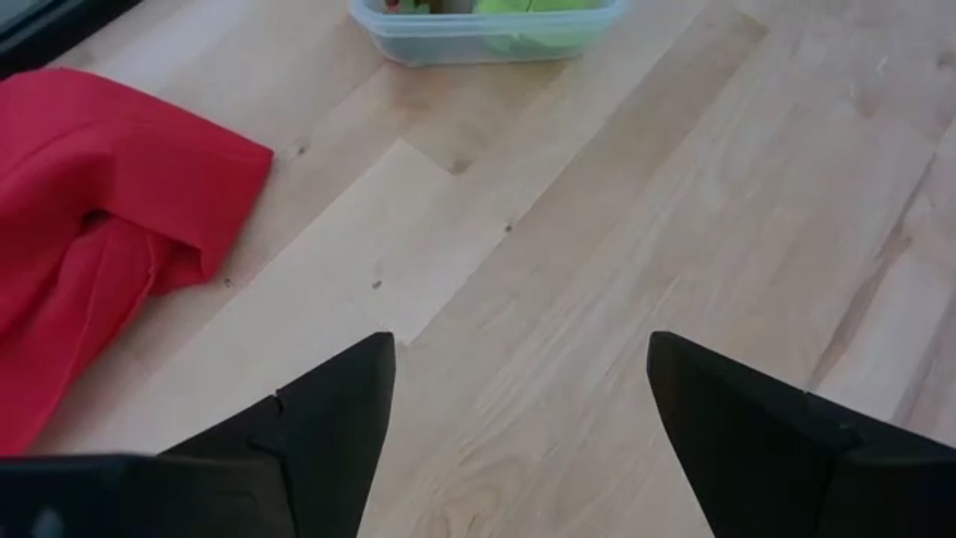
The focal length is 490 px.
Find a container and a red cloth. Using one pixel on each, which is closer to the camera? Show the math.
Container: pixel (466, 38), depth ~ 29.6 cm
Red cloth: pixel (130, 180), depth ~ 23.7 cm
Compare the depths: 23.7 < 29.6
Closer: red cloth
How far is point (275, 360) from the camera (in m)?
0.260
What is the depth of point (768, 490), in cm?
7.0
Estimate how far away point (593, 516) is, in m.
0.244
